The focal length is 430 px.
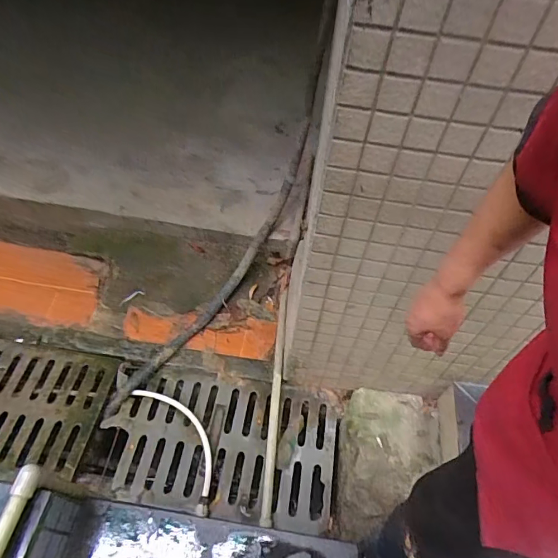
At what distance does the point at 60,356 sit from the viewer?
1.33 m

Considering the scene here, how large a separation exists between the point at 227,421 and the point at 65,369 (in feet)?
1.74

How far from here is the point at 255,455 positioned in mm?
1189

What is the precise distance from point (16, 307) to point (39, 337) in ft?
0.73

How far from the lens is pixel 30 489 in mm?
664

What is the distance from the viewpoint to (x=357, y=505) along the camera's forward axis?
1.11 metres

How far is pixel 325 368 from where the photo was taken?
3.886ft

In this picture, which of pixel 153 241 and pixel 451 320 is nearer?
pixel 451 320

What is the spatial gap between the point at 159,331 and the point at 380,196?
3.108 ft

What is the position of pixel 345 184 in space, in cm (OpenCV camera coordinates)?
(10.4, -14.7, 65.9)

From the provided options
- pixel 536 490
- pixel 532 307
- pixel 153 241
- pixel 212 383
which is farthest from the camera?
pixel 153 241

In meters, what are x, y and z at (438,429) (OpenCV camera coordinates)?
(0.450, 0.424, 1.195)

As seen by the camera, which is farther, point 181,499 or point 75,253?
point 75,253

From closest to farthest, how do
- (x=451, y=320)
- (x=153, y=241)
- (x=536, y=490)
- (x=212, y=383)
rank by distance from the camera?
(x=536, y=490) → (x=451, y=320) → (x=212, y=383) → (x=153, y=241)

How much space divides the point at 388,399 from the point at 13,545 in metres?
0.95

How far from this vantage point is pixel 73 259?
1508mm

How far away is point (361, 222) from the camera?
0.72m

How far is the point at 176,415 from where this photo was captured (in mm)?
1241

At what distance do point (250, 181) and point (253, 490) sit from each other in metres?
1.06

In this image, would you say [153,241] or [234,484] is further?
[153,241]

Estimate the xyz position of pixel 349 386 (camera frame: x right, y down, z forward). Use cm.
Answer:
(21.1, 32.0, 126.8)

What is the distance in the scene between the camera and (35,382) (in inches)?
50.43

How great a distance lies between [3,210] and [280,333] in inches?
42.94
